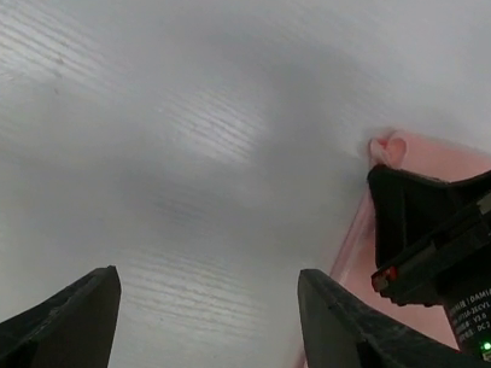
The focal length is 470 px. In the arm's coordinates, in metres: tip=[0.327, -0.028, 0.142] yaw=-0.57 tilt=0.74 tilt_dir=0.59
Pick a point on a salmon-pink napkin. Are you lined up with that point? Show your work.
Salmon-pink napkin: pixel (407, 151)
Spot straight below the gripper: (137, 205)
Offset right in the image: about 0.189 m
Offset up in the image: about 0.026 m
Image right, in the arm's axes = (cos(yaw), sin(yaw)) = (cos(-0.57), sin(-0.57)) = (0.842, -0.540)
Image up, in the arm's axes = (-sin(yaw), cos(yaw)) = (0.540, 0.842)
Move = offset right * image right + offset up * image up = 0.189 * (0.842, -0.540) + 0.026 * (0.540, 0.842) = (0.173, -0.080) m
Target = tip + move = (0.327, -0.028) + (0.173, -0.080) = (0.500, -0.108) m
Length of the move = sqrt(0.173^2 + (-0.080)^2) = 0.191 m
Lined up (within 0.02 m)? 0.191 >= 0.02, so no
